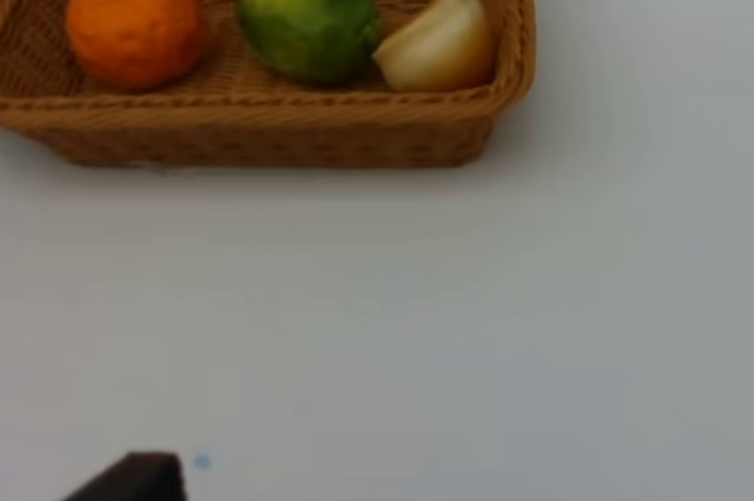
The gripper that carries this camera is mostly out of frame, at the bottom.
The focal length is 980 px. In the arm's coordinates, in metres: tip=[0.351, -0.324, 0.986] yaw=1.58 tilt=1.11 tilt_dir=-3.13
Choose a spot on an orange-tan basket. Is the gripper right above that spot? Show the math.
Orange-tan basket: at (233, 114)
Going straight down, the gripper lands: below the picture
Offset right in the picture: about -0.147 m
Offset up in the picture: about 0.310 m
Picture right, in the arm's axes = (cos(yaw), sin(yaw)) = (cos(1.58), sin(1.58)) = (-0.009, 1.000)
Picture up, in the arm's axes = (-sin(yaw), cos(yaw)) = (-1.000, -0.009)
Move = offset right * picture right + offset up * picture up = -0.147 * (-0.009, 1.000) + 0.310 * (-1.000, -0.009) = (-0.309, -0.150) m
Target = tip + move = (0.351, -0.324) + (-0.309, -0.150) = (0.042, -0.474) m
Distance to move = sqrt((-0.309)^2 + (-0.150)^2) = 0.343 m
Lined up (within 0.02 m)? 0.343 >= 0.02, so no
